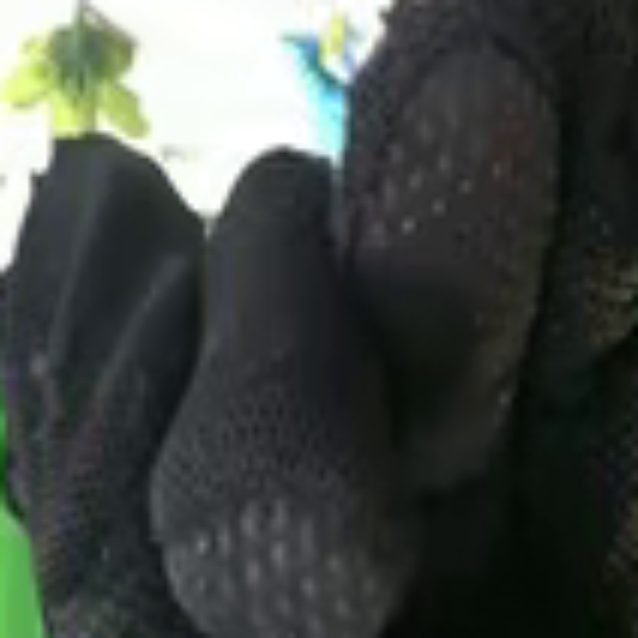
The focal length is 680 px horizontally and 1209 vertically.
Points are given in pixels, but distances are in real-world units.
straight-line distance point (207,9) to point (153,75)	4.0 centimeters.
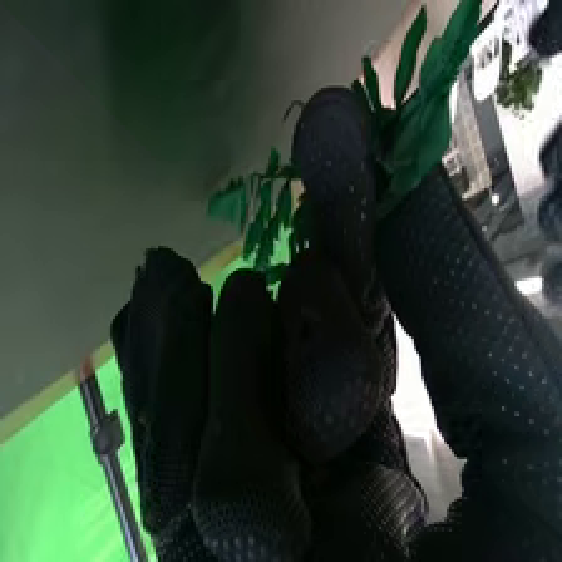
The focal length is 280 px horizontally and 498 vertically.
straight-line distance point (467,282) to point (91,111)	11.3 centimeters.
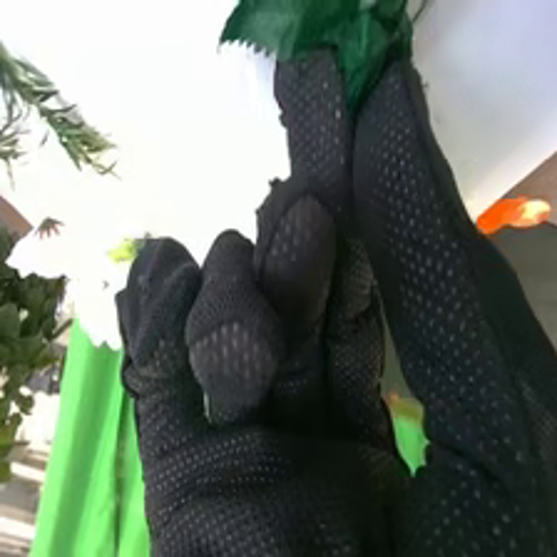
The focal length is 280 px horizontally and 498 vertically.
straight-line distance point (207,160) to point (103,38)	5.0 centimeters.
